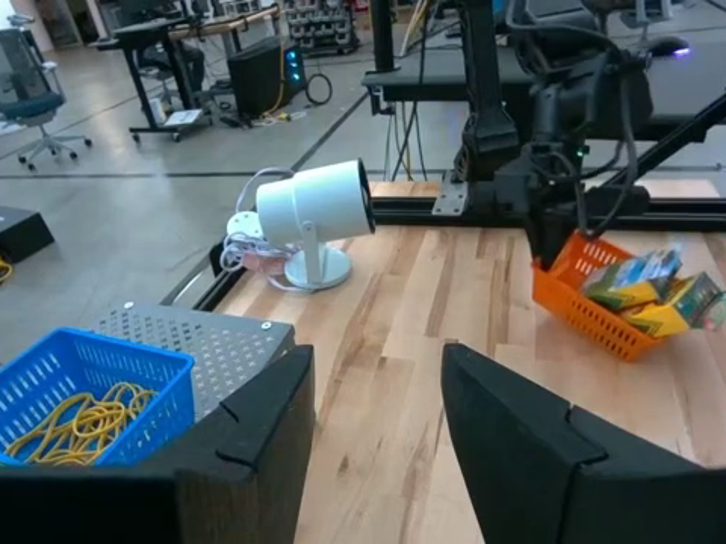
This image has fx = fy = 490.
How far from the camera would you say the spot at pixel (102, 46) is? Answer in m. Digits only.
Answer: 4.288
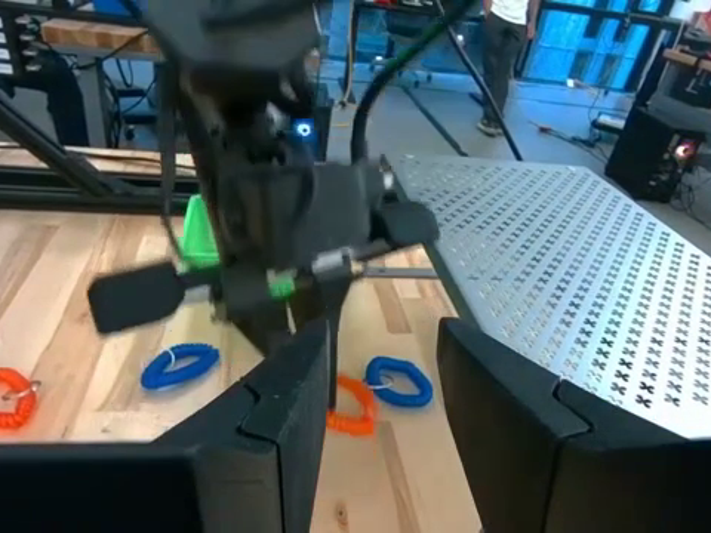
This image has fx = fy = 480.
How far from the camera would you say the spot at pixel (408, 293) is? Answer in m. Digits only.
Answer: 0.503
